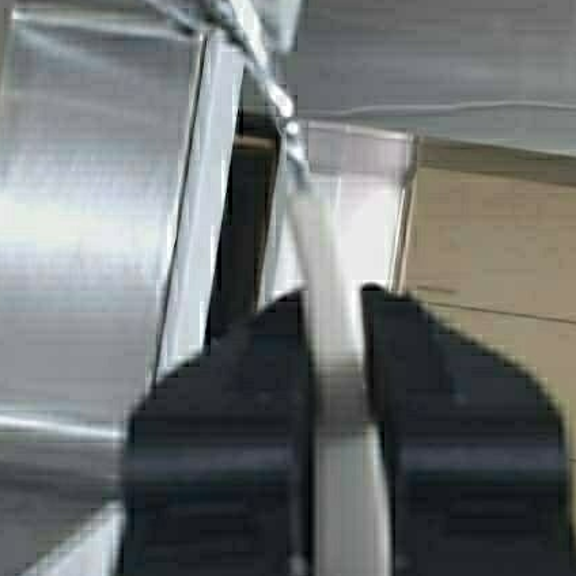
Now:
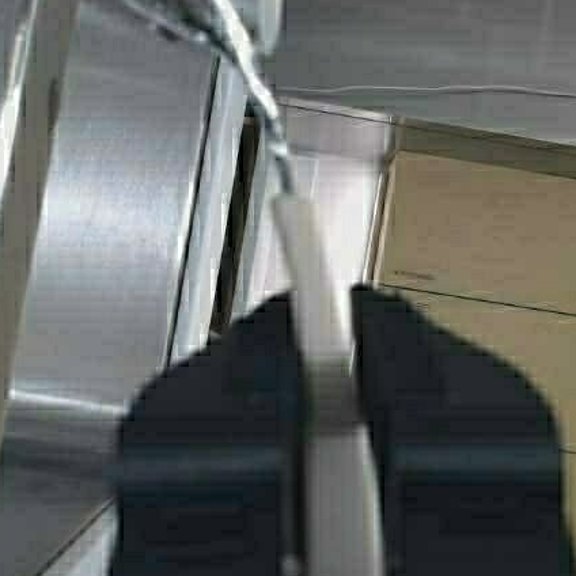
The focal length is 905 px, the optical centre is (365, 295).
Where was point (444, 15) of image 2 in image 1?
[461, 31]
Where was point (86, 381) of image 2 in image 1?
[76, 403]
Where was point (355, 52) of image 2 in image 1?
[372, 69]
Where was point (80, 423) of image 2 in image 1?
[69, 444]
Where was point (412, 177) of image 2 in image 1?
[433, 192]
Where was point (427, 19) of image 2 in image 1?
[443, 35]
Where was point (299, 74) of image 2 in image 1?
[317, 92]
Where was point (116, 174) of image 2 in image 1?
[103, 203]
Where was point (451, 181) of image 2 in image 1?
[473, 194]
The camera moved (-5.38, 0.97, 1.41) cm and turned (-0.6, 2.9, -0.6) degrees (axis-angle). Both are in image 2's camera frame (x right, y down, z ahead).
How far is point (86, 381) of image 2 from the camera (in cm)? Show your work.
Same point in image 1: (76, 403)
Lens distortion: small
Corrected for the turn = (76, 403) rotated by (0.6, -2.9, 0.6) degrees = (24, 392)
Parallax in x = 24 - 86 = -62 px
Pixels from centre = 24 - 365 = -341 px
Depth = (focal length · move right - pixels from centre · move ahead) / parallax = (905 · (-5.38) - (-341) · 1.41) / (-62) = (-4868.9 - (-480.81)) / (-62) = -4388.09 / (-62) = 70.8 cm
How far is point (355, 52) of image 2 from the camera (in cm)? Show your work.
Same point in image 1: (372, 69)
Lens distortion: small
Corrected for the turn = (372, 69) rotated by (0.6, -2.9, 0.6) degrees = (329, 59)
Parallax in x = 329 - 355 = -26 px
Pixels from centre = 329 - 365 = -36 px
Depth = (focal length · move right - pixels from centre · move ahead) / parallax = (905 · (-5.38) - (-36) · 1.41) / (-26) = (-4868.9 - (-50.76)) / (-26) = -4818.14 / (-26) = 185.3 cm
